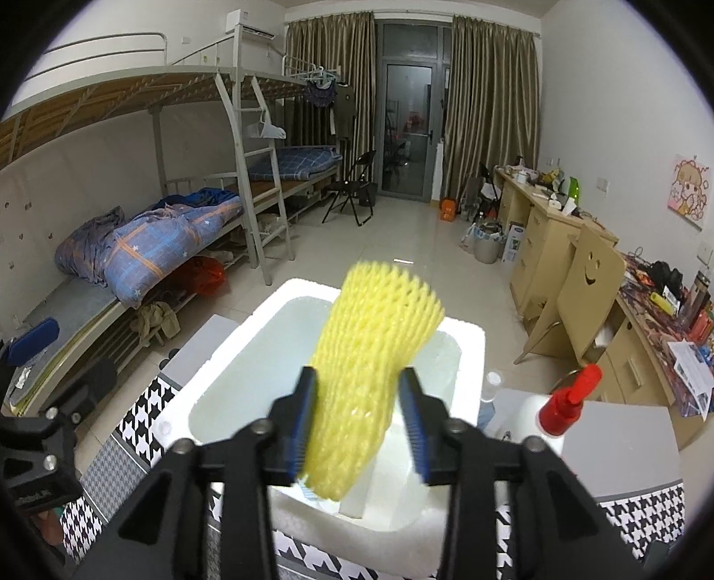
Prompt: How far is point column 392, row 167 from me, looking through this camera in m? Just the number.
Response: 3.4

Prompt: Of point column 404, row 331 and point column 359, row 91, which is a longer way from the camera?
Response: point column 359, row 91

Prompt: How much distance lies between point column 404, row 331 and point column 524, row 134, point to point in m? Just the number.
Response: 3.6

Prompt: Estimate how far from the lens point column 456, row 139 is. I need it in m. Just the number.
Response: 2.7

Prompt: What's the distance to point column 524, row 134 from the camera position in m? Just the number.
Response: 2.4

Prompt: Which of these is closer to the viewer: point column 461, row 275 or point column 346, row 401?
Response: point column 346, row 401

